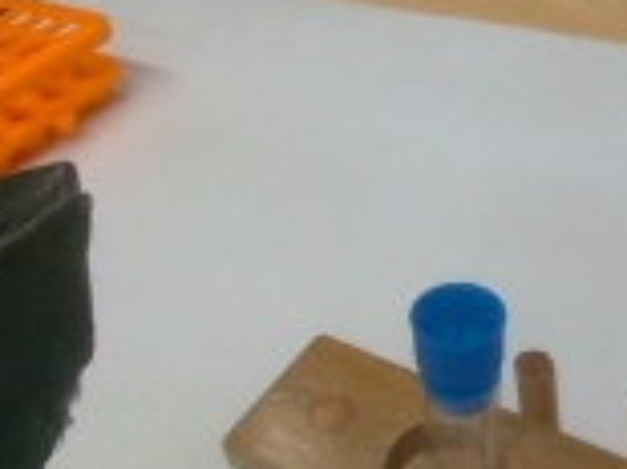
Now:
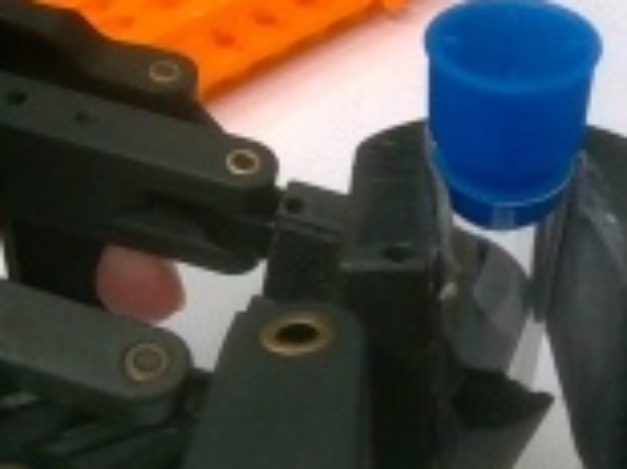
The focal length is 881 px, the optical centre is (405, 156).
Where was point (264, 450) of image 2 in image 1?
on the gripper
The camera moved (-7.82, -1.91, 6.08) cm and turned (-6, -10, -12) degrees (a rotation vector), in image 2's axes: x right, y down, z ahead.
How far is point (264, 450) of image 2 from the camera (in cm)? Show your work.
Match in image 1: it moves with the camera, so can't triangulate
Depth ≈ 5.8 cm
